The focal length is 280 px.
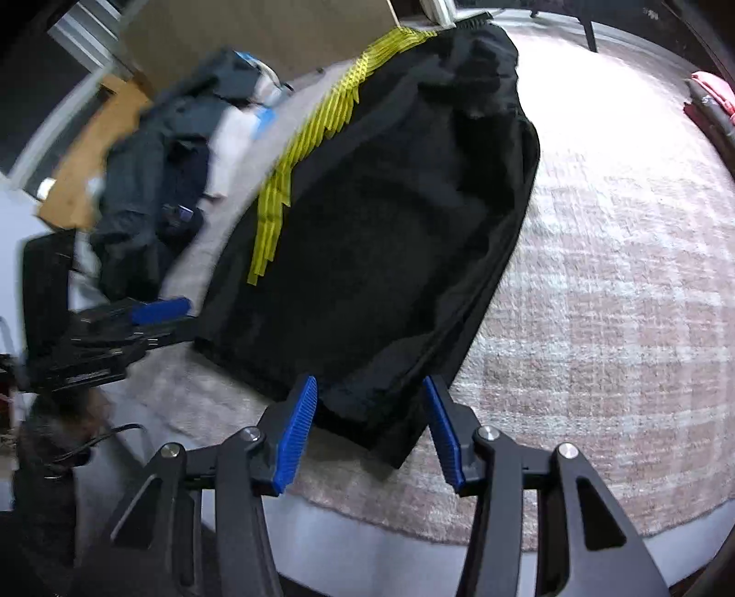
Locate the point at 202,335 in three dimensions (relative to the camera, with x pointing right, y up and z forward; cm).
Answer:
(-14.5, -2.8, 21.6)

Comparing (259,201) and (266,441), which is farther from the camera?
(259,201)

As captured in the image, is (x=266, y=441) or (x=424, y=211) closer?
(x=266, y=441)

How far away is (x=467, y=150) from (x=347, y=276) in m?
0.129

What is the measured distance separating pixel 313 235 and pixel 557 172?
189 mm

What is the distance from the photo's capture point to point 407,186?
18.5 centimetres

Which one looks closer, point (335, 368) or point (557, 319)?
point (557, 319)

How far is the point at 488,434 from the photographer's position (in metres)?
0.072

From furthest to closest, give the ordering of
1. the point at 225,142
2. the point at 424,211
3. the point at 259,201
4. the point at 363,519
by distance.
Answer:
the point at 225,142, the point at 259,201, the point at 424,211, the point at 363,519

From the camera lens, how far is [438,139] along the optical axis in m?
0.191

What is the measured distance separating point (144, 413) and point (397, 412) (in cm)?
28.7

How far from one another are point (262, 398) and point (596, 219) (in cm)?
25.4

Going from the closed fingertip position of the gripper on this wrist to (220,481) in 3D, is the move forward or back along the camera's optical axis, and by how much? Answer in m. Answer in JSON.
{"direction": "back", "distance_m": 0.076}

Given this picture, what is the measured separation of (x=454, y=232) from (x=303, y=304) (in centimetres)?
10.8

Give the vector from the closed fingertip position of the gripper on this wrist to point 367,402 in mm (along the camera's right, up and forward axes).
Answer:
(-1, -16, 15)

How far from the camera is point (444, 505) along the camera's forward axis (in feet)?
0.373

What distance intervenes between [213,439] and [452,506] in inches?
6.92

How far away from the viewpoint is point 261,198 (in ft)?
0.796

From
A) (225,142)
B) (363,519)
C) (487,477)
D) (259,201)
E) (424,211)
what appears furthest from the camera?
(225,142)

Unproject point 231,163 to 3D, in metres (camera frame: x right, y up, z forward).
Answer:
(-0.184, 0.190, 0.316)

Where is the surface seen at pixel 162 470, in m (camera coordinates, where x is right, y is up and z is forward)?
(-0.057, -0.046, 0.052)

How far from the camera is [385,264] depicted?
0.172m

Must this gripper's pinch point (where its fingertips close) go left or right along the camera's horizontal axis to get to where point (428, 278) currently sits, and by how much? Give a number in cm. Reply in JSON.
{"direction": "right", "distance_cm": 3.4}

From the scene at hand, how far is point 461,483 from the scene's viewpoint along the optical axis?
60 mm

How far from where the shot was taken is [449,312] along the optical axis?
0.482ft

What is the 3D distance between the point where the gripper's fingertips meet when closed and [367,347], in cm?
3.2

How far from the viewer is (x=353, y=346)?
163mm
